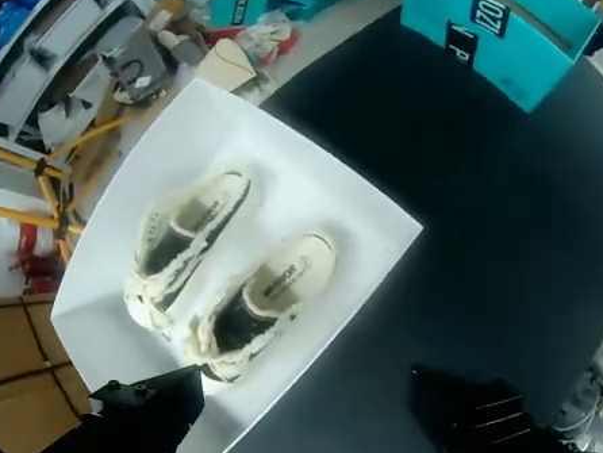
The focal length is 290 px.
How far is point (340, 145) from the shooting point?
1.270 feet

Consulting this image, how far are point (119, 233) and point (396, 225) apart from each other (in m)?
0.335

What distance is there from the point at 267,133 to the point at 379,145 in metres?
0.159

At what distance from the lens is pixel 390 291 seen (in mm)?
335

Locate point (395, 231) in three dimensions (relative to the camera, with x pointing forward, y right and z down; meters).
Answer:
(0.275, 0.094, 0.004)

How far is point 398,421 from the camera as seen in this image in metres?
0.296

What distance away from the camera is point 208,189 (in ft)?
1.232

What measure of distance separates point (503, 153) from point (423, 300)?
25.8 cm

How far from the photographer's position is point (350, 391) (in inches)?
12.48

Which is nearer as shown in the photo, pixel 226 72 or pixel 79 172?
pixel 226 72

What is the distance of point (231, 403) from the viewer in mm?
339

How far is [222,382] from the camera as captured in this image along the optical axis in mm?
297

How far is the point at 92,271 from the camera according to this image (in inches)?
12.24

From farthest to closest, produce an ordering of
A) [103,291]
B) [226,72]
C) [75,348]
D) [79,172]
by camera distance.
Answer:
[79,172], [226,72], [103,291], [75,348]

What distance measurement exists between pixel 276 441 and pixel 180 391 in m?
0.345

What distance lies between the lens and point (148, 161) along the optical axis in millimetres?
303

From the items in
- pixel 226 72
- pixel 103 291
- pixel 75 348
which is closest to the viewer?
pixel 75 348

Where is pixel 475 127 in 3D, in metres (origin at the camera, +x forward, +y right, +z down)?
(0.358, 0.259, -0.160)

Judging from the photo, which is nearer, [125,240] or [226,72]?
[125,240]

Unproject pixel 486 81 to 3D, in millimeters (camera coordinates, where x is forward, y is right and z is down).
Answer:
(369, 310, -263)

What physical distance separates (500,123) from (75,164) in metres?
2.137

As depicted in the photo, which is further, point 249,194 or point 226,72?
point 226,72

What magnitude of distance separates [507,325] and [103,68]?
2.102 m
